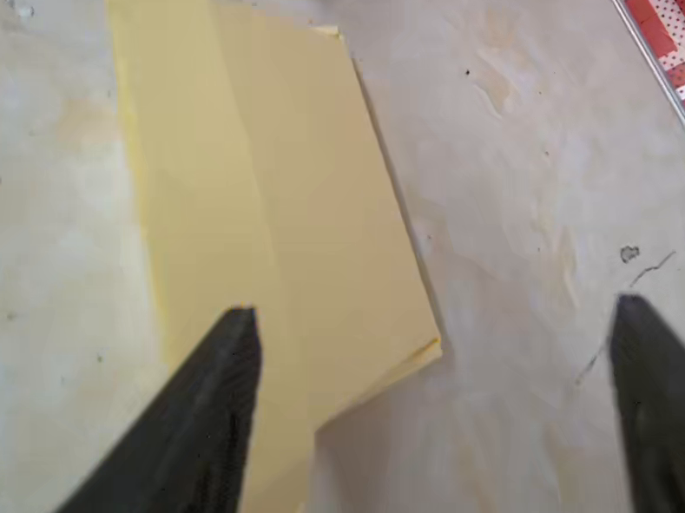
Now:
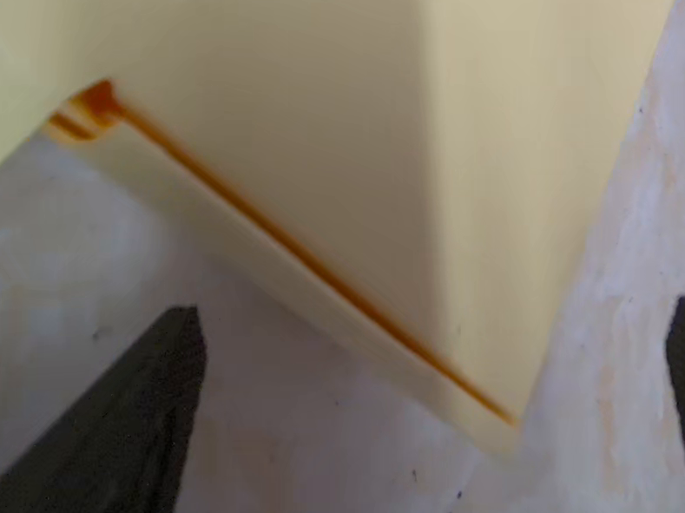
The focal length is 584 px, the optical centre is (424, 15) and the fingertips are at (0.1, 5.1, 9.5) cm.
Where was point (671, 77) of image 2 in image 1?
[455, 202]
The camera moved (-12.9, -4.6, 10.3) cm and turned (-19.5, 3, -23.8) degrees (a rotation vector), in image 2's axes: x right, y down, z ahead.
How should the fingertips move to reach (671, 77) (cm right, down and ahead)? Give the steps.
Match in image 1: (455, 202)
Lens distortion: small
With the camera's turn undone = (455, 202) rotated by (19.5, -3, 23.8) degrees = (390, -7)
Parallax in x = 390 - 671 = -281 px
Pixels from centre = 390 - 424 = -34 px
Depth = (focal length * move right - pixels from centre * move ahead) / parallax = (584 * (-12.9) - (-34) * 10.3) / (-281) = (-7533.6 - (-350.2)) / (-281) = -7183.4 / (-281) = 25.6 cm
Right of the camera = (x - centre x) * depth / focal length = (671 - 424) * 25.6 / 584 = 10.8 cm
Down from the camera = (y - centre y) * depth / focal length = (77 - 15) * 25.6 / 584 = 2.7 cm
Offset = (right, down, depth) - fingertips = (10.8, 2.7, 25.6) - (0.1, 5.1, 9.5) = (10.7, -2.4, 16.1) cm
Is that point where the fingertips would close? no
